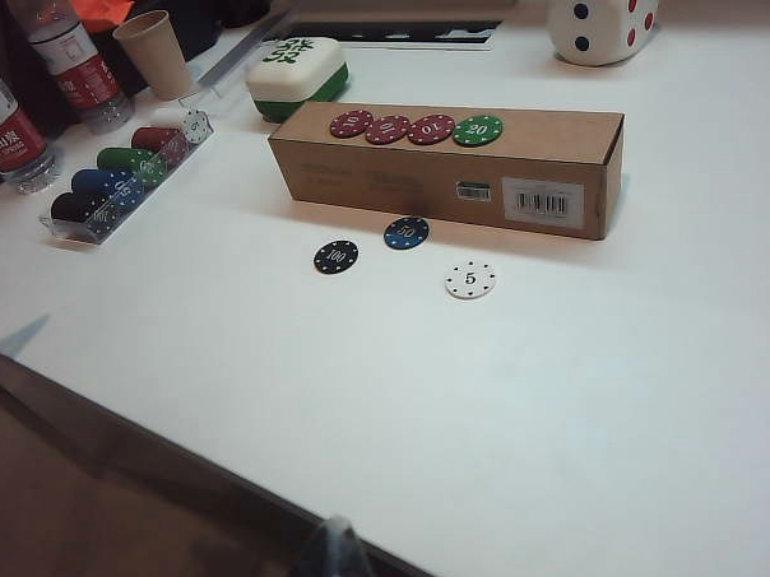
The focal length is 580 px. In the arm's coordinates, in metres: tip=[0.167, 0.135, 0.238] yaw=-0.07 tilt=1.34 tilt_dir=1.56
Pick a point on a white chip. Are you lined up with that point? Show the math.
White chip: at (472, 279)
Spot straight below the gripper: below the image
Gap right in the image ≈ 0.016 m
Gap up in the image ≈ 0.281 m
Image right, in the arm's axes = (cos(yaw), sin(yaw)) = (cos(-0.07), sin(-0.07)) = (0.998, -0.070)
Image up, in the arm's axes = (-sin(yaw), cos(yaw)) = (0.070, 0.998)
Move = gap right × image right + gap up × image up = 0.016 × (0.998, -0.070) + 0.281 × (0.070, 0.998) = (0.036, 0.279) m
Goal = tip + move = (0.167, 0.135) + (0.036, 0.279) = (0.203, 0.414) m
Distance to move = √(0.036² + 0.279²) = 0.281 m
Lined up (within 0.02 m)? 0.281 ≥ 0.02, so no
